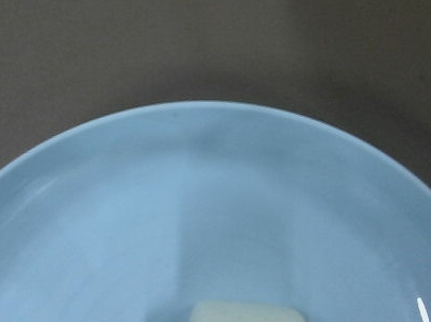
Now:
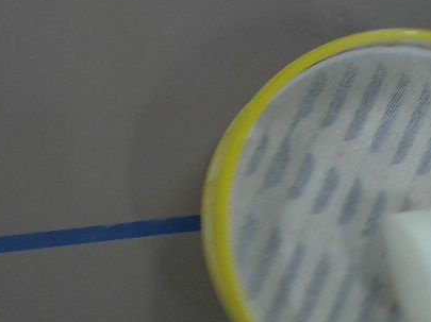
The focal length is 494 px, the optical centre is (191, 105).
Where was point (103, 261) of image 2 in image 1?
out of view
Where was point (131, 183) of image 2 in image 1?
out of view
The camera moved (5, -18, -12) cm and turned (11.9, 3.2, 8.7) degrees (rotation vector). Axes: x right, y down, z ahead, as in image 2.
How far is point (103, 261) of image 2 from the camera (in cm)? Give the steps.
Match in image 1: out of view, so can't triangulate
Depth ≈ 29.9 cm
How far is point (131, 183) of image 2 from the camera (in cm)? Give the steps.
Match in image 1: out of view, so can't triangulate
Depth ≈ 30.8 cm
